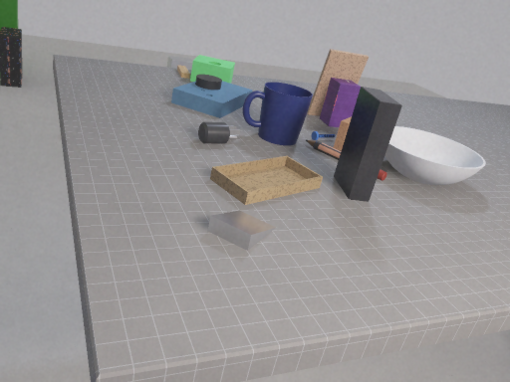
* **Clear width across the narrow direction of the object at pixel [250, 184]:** 6.0 centimetres
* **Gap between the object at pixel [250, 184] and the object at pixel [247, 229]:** 1.5 centimetres
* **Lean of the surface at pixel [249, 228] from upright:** 75 deg
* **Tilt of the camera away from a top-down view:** 65 deg
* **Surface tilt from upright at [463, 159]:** 32 deg
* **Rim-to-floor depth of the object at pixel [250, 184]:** 1.3 centimetres
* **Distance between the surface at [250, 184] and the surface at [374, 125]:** 15.5 centimetres
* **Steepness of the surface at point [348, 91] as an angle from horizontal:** 89 deg
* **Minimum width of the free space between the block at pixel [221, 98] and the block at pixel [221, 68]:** 3.9 centimetres
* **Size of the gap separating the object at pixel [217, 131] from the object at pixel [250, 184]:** 7.5 centimetres
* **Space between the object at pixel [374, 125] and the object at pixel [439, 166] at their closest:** 6.1 centimetres
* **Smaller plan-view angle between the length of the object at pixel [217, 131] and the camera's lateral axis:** 27 deg
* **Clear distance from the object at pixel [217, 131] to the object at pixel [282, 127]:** 3.4 centimetres
